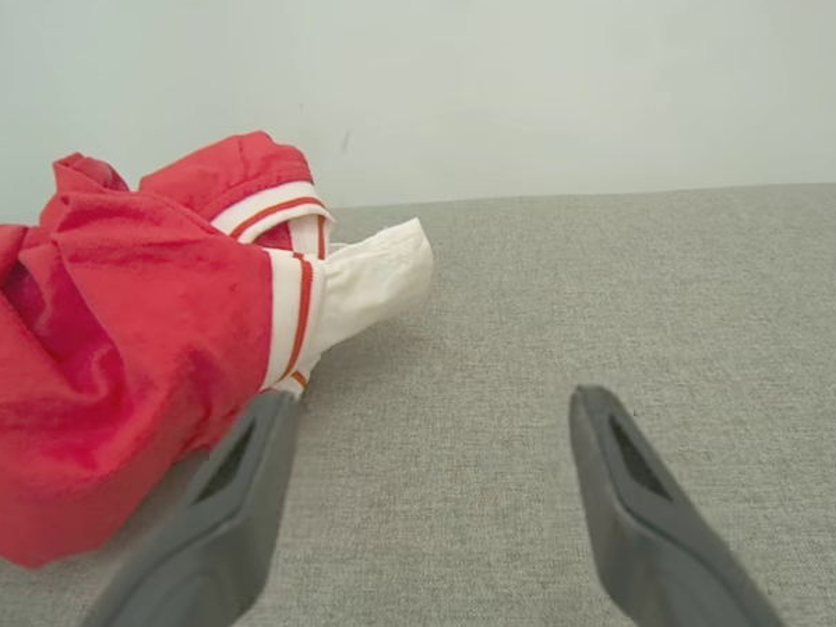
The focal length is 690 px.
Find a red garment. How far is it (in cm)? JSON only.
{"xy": [85, 333], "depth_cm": 20.4}
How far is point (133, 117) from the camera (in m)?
0.590
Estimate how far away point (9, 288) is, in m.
0.206
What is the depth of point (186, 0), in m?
0.538
